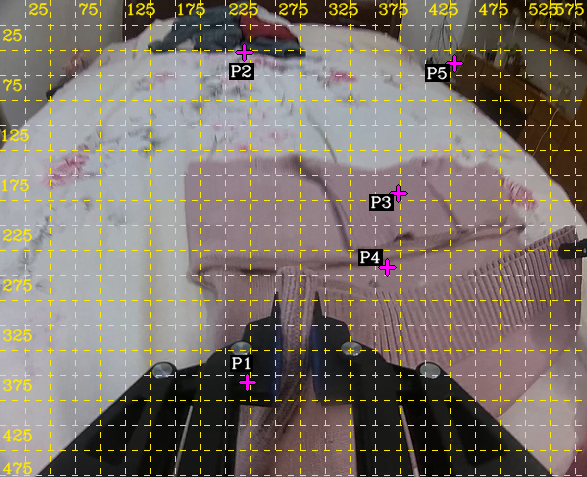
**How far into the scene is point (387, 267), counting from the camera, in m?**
~0.250 m

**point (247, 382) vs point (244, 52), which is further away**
point (244, 52)

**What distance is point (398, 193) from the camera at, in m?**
~0.329 m

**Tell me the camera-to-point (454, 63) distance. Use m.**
~1.504 m

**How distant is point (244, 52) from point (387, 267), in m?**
~0.898 m

